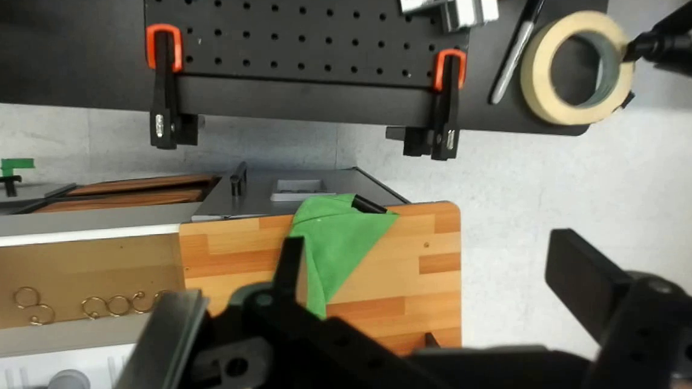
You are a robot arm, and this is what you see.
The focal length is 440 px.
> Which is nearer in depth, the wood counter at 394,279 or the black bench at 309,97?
The black bench.
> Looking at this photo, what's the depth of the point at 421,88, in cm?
44.3 cm.
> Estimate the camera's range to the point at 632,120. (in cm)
118.1 cm.
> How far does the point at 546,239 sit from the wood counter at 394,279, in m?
0.775 m.
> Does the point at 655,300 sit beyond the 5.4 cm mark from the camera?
Yes.
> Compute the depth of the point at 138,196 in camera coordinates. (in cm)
88.5 cm.
